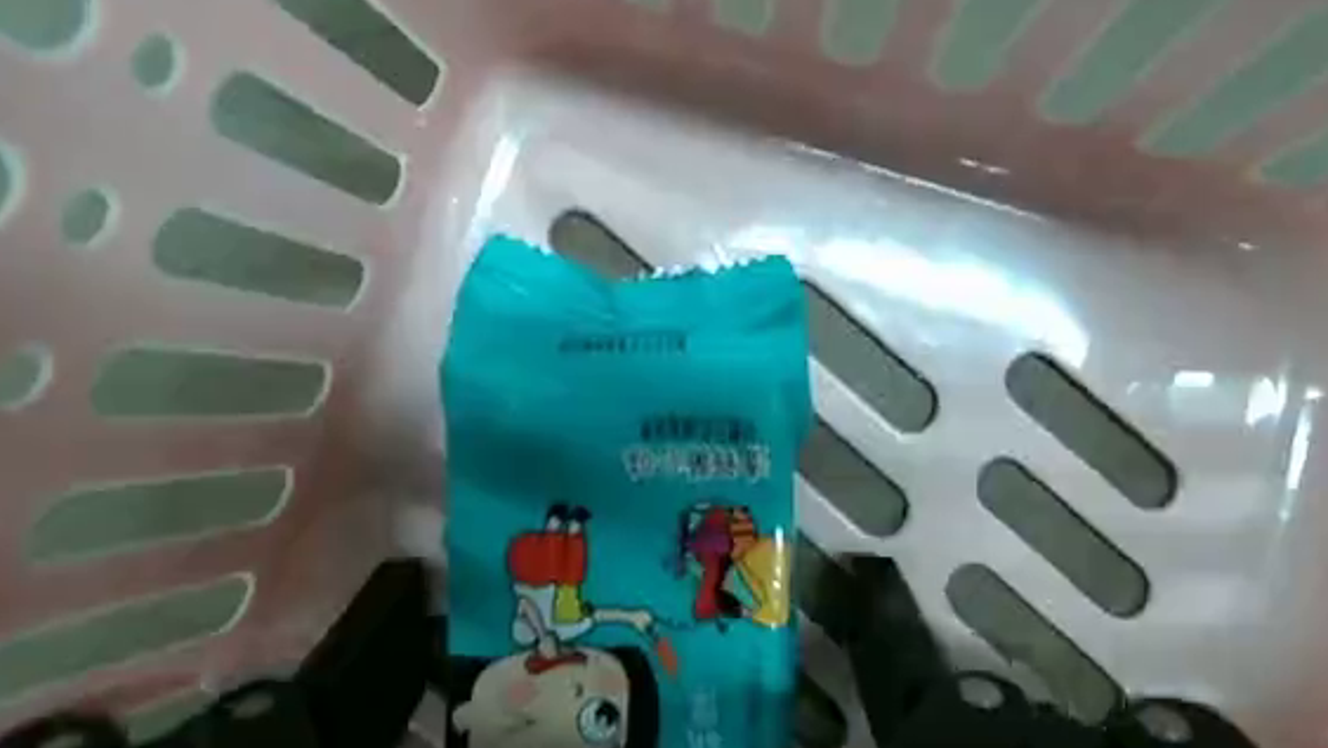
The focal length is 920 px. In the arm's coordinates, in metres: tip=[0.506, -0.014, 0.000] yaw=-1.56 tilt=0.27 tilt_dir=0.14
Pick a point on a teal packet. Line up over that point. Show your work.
Teal packet: at (623, 515)
Where the gripper would land: (644, 578)
Gap right in the image ≈ 0.001 m
Gap up in the image ≈ 0.015 m
Image right, in the arm's axes = (cos(yaw), sin(yaw)) = (cos(-1.56), sin(-1.56)) = (0.011, -1.000)
Image up, in the arm's axes = (-sin(yaw), cos(yaw)) = (1.000, 0.011)
Move = gap right × image right + gap up × image up = 0.001 × (0.011, -1.000) + 0.015 × (1.000, 0.011) = (0.015, -0.001) m
Target = tip + move = (0.506, -0.014) + (0.015, -0.001) = (0.521, -0.015) m
Length of the move = √(0.015² + (-0.001)²) = 0.015 m
Lined up to begin with (within 0.02 m)? 0.015 < 0.02, so yes
